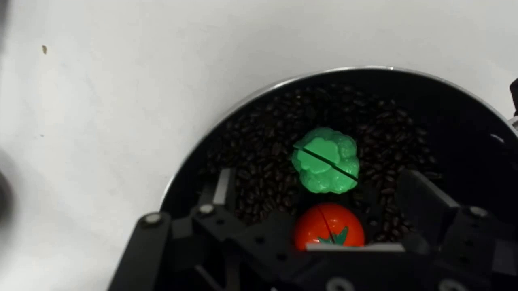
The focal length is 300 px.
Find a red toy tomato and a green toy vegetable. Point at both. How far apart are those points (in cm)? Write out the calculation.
Red toy tomato: at (328, 224), depth ≈ 24.3 cm
Green toy vegetable: at (324, 142), depth ≈ 20.8 cm
Difference in the image plane ≈ 6.8 cm
Depth difference = 24.3 - 20.8 = 3.5 cm
Total distance = √(difference in the image plane² + depth difference²) = √(6.8² + 3.5²) = 7.6 cm
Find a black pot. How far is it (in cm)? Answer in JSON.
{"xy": [472, 134], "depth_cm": 19.6}
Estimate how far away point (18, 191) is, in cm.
27.4
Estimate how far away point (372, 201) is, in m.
0.278
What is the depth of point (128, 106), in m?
0.260
